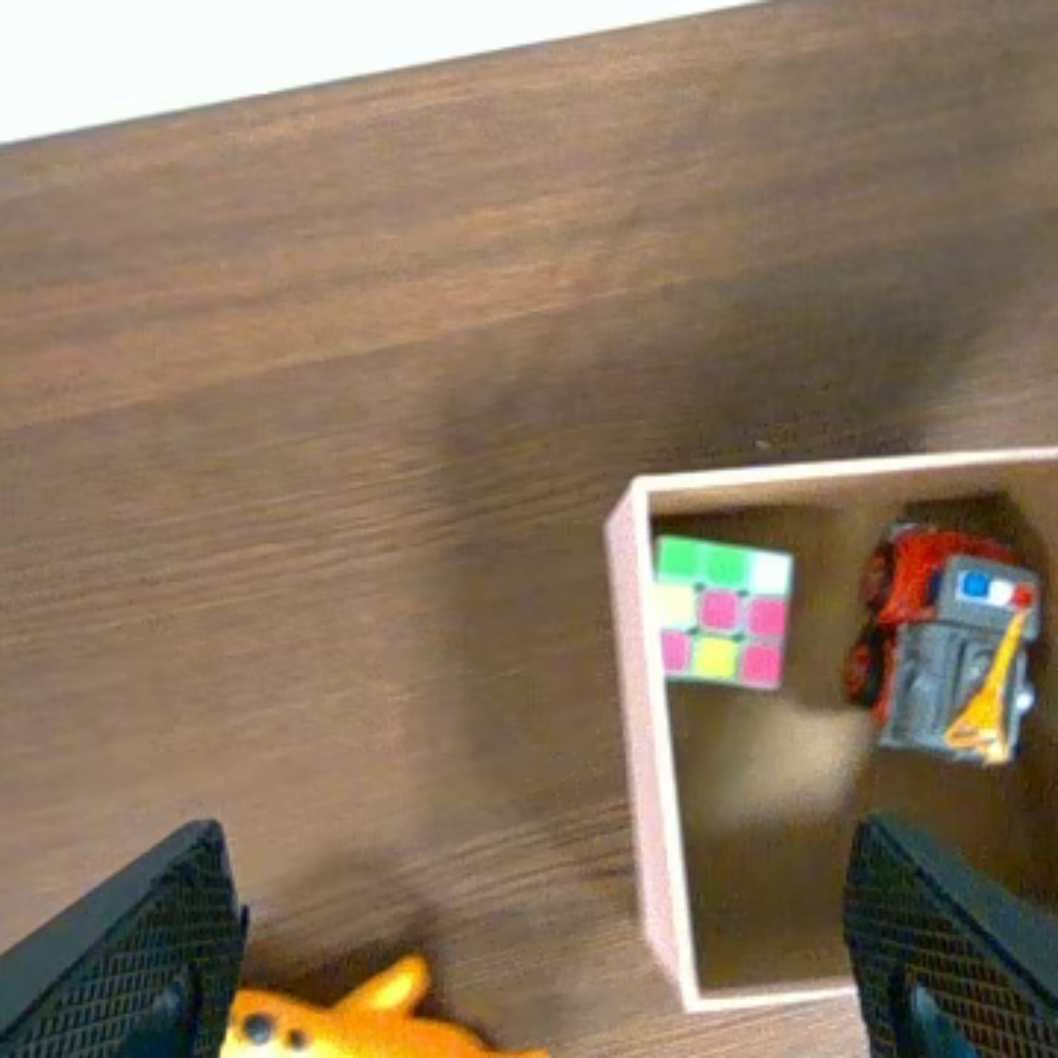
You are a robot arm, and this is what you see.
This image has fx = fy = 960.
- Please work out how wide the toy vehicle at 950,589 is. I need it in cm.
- 7.3 centimetres
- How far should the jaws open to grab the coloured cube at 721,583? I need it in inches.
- 2.1 inches
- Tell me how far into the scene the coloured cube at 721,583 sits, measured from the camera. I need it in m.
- 0.391 metres
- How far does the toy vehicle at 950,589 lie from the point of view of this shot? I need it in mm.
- 385 millimetres
